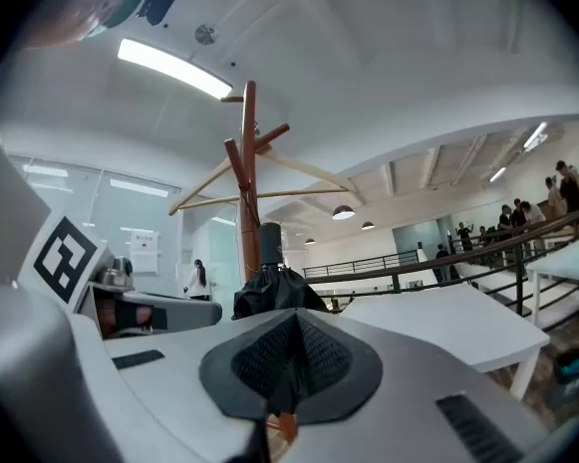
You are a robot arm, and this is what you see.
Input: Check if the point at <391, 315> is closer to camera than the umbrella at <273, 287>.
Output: No
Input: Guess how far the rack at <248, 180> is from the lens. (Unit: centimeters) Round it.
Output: 26 cm
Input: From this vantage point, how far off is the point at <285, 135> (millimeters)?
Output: 2236 mm
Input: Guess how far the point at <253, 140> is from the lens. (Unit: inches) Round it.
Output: 12 in
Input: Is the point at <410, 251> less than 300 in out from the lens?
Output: Yes
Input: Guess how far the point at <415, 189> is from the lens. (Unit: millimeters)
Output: 4050 mm
